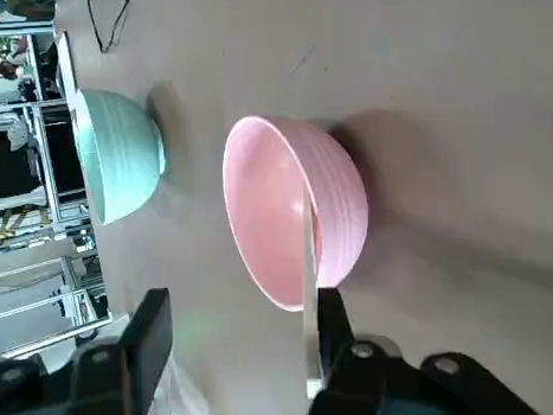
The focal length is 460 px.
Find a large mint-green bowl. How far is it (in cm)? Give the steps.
Pixel: (120, 146)
Opposite edges: (105, 91), (136, 209)
Size in pixels = √((136 − 105)² + (209 − 91)²) = 122 px
True size ≈ 16.8 cm
Distance from the camera = focal length × true size ÷ size in pixels = 460 × 16.8 ÷ 122 = 63.3 cm
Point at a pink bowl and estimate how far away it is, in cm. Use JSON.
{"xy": [277, 155], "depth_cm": 32.1}
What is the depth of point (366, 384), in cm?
9.2
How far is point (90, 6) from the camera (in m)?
0.987
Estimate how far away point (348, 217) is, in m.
0.242
